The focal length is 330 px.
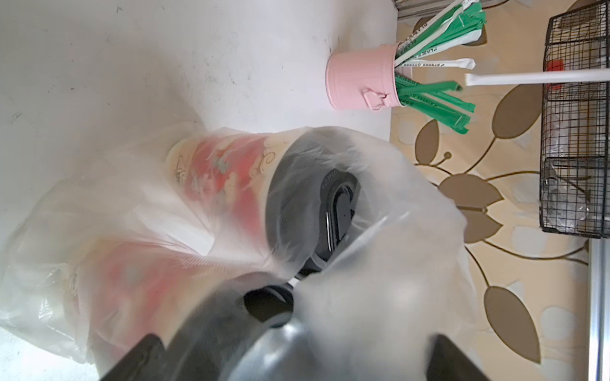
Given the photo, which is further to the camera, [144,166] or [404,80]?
[404,80]

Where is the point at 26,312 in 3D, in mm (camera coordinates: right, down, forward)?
(-186, 76, 218)

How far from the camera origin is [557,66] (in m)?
0.579

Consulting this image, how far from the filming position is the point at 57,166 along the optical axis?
0.224m

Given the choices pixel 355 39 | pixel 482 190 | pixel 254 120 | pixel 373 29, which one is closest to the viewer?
pixel 254 120

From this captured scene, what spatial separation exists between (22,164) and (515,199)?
820 millimetres

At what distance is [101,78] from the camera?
0.790 ft

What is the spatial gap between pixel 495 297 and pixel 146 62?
79.5 cm

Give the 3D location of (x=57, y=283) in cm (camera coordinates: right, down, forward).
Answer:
(-17.3, 6.0, 22.8)

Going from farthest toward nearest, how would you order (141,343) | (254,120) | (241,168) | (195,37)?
(254,120) → (195,37) → (241,168) → (141,343)

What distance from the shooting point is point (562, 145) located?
0.612 meters

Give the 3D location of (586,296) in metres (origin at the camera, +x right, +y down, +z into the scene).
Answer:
(0.543, 0.189, 0.654)

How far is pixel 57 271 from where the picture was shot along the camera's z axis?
22.7 cm

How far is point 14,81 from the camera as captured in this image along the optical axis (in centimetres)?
19.9

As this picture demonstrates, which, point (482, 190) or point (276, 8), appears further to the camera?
point (482, 190)

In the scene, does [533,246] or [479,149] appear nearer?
[533,246]

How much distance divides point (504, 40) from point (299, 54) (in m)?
0.551

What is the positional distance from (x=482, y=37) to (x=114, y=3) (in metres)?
0.788

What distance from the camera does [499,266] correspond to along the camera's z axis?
0.737 metres

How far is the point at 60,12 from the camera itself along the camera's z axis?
21.4cm

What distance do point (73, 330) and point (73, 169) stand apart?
10.6 cm

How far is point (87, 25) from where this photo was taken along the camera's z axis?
229 mm

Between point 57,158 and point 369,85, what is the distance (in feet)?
1.307
